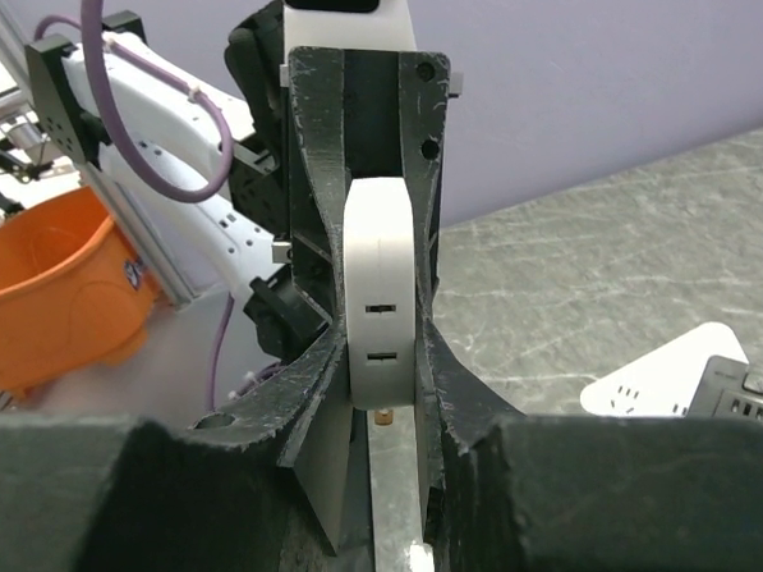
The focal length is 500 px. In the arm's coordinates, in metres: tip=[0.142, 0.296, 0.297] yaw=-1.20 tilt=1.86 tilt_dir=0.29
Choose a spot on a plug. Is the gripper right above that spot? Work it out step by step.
Plug: at (382, 269)
Where the gripper would land: below the image
Gap right in the image ≈ 0.011 m
Gap up in the image ≈ -0.018 m (as if seen from straight overhead; perspective puts the point's pixel above the landing spot)
Image right, in the arm's axes = (cos(yaw), sin(yaw)) = (cos(-1.20), sin(-1.20)) = (0.362, -0.932)
Image up, in the arm's axes = (-sin(yaw), cos(yaw)) = (0.932, 0.362)
Move = gap right × image right + gap up × image up = 0.011 × (0.362, -0.932) + (-0.018) × (0.932, 0.362) = (-0.013, -0.017) m
Target = tip + move = (0.142, 0.296) + (-0.013, -0.017) = (0.129, 0.279) m
Distance to move = √((-0.013)² + (-0.017)²) = 0.021 m
Lined up (within 0.02 m)? 0.021 ≥ 0.02, so no
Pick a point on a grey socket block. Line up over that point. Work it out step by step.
Grey socket block: at (747, 403)
Where the gripper would land: below the image
Gap right in the image ≈ 0.165 m
Gap up in the image ≈ 0.098 m
Image right, in the arm's axes = (cos(yaw), sin(yaw)) = (cos(-1.20), sin(-1.20)) = (0.362, -0.932)
Image up, in the arm's axes = (-sin(yaw), cos(yaw)) = (0.932, 0.362)
Move = gap right × image right + gap up × image up = 0.165 × (0.362, -0.932) + 0.098 × (0.932, 0.362) = (0.151, -0.118) m
Target = tip + move = (0.142, 0.296) + (0.151, -0.118) = (0.293, 0.178) m
Distance to move = √(0.151² + (-0.118)²) = 0.192 m
Lined up already (within 0.02 m)? 0.192 ≥ 0.02, so no
